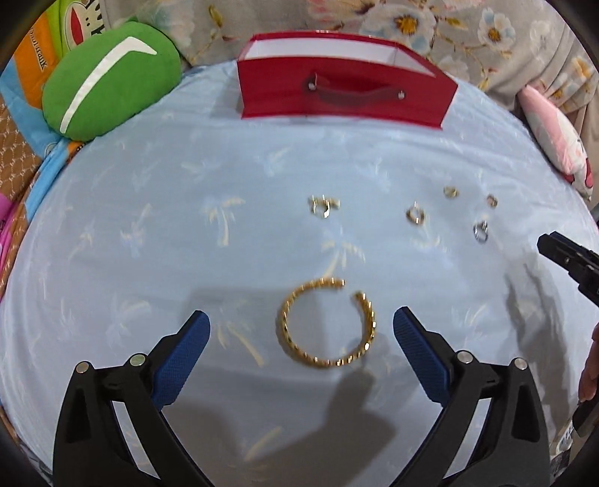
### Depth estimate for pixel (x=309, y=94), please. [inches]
Estimated at 10.4 inches.

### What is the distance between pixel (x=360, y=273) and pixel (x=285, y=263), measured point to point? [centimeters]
Estimated: 5.4 centimeters.

